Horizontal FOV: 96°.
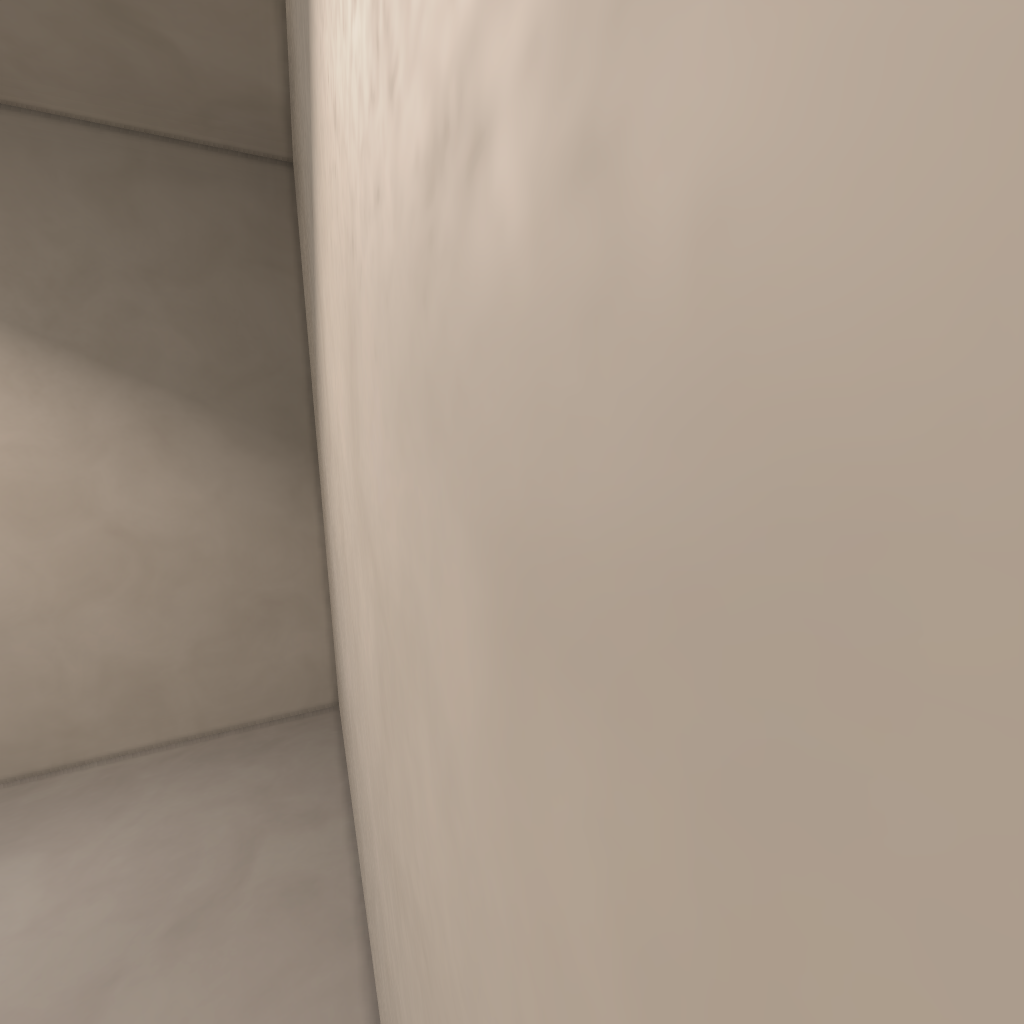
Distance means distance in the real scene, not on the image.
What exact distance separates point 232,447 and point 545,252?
8.789ft

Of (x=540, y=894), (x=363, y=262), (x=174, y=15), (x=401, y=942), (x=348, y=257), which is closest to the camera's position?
(x=540, y=894)

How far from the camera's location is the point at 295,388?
244.1 centimetres

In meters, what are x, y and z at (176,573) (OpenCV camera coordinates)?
(-1.689, 0.310, 2.309)

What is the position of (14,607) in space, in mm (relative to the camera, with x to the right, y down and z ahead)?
(-2249, 432, 2072)

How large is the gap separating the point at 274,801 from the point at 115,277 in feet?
8.03

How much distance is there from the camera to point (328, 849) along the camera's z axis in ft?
5.58

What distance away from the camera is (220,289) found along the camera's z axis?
2.26 m

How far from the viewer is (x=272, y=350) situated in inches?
93.72

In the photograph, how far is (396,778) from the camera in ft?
1.51

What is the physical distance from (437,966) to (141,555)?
2603 mm

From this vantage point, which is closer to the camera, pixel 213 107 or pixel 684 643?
pixel 684 643

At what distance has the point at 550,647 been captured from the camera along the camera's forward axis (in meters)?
0.12

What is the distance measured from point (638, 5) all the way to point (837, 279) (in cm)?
6.5

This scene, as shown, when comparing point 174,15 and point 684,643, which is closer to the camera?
point 684,643

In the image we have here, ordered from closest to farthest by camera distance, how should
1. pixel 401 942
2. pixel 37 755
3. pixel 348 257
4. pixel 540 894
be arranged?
pixel 540 894 < pixel 348 257 < pixel 401 942 < pixel 37 755

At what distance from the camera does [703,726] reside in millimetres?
76

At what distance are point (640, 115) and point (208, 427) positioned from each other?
8.961ft

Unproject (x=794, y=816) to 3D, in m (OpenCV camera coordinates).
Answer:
(0.038, 0.041, 0.062)

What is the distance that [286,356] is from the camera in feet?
7.90

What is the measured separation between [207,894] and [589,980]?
6.919 feet

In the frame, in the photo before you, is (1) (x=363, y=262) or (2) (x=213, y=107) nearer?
(1) (x=363, y=262)

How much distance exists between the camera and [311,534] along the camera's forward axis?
100.21 inches
